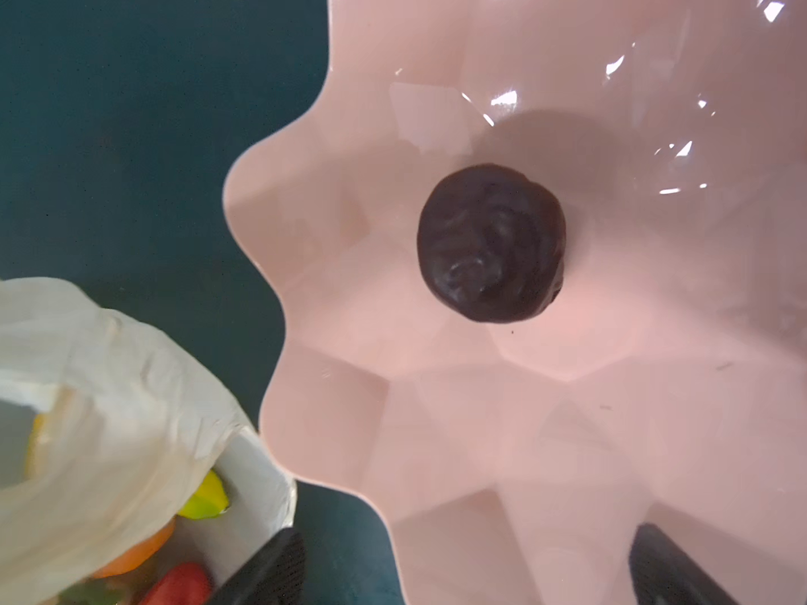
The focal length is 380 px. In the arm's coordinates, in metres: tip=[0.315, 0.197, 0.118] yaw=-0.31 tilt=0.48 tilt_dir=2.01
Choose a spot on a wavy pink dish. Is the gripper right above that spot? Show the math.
Wavy pink dish: at (743, 390)
Spot straight below the gripper: (510, 445)
Error right in the image ~ 0.084 m
Error up in the image ~ 0.028 m
Image right, in the arm's axes = (cos(yaw), sin(yaw)) = (cos(-0.31), sin(-0.31)) = (0.952, -0.305)
Image up, in the arm's axes = (-sin(yaw), cos(yaw)) = (0.305, 0.952)
Move = error right * image right + error up * image up = 0.084 * (0.952, -0.305) + 0.028 * (0.305, 0.952) = (0.089, 0.001) m
Target = tip + move = (0.315, 0.197) + (0.089, 0.001) = (0.404, 0.198) m
Length of the move = sqrt(0.089**2 + 0.001**2) = 0.089 m
Lined up (within 0.02 m)? 0.089 >= 0.02, so no
